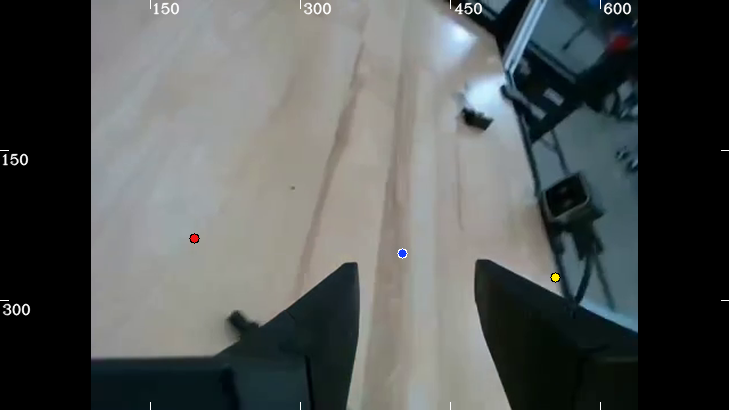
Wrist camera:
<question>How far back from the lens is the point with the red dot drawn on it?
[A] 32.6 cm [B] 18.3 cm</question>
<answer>B</answer>
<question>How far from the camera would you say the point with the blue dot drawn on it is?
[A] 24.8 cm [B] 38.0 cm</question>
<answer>A</answer>
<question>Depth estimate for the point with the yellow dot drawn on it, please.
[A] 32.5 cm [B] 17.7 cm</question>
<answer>A</answer>
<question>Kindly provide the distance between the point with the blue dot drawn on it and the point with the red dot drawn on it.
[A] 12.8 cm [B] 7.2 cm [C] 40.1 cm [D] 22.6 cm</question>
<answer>A</answer>
